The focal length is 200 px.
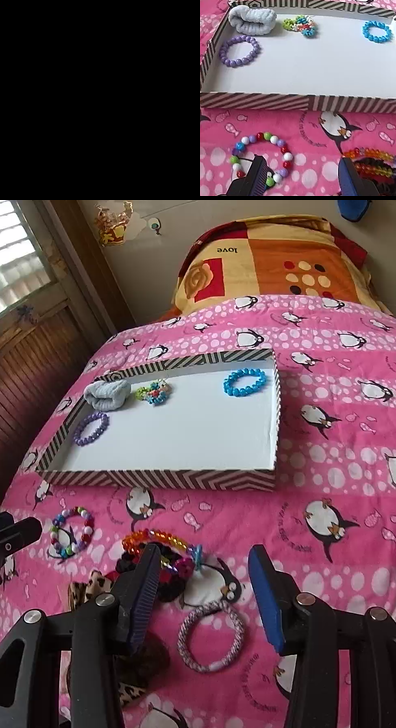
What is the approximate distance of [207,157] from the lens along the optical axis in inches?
8.52

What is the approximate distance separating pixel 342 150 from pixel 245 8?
10.80 inches

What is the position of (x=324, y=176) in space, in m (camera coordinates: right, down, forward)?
(0.029, 0.086, 0.210)

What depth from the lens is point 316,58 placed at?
0.311 meters

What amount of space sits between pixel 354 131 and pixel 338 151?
0.116 feet

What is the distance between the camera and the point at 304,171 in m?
0.214

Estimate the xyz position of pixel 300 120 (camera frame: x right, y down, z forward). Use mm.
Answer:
(3, 27, 251)

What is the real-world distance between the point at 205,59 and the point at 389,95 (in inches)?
10.62

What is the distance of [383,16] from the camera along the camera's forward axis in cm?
37.0

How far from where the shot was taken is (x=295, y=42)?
1.092ft

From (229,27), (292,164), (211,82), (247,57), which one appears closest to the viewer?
(292,164)

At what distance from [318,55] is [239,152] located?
0.188m

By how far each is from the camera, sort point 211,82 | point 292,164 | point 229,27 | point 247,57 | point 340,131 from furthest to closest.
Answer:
point 229,27
point 247,57
point 211,82
point 340,131
point 292,164

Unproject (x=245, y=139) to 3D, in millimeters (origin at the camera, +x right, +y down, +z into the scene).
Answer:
(-60, 47, 225)

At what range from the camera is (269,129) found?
242 millimetres

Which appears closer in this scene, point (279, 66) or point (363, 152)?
point (363, 152)

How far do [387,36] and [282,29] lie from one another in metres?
0.195

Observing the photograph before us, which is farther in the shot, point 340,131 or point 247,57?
point 247,57

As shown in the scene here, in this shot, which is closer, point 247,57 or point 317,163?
point 317,163

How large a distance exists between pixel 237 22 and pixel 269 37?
61 millimetres

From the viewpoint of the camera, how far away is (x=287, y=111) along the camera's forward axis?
0.845 ft

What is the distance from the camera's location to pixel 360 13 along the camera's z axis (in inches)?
14.57

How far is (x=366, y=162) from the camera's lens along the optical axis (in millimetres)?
210
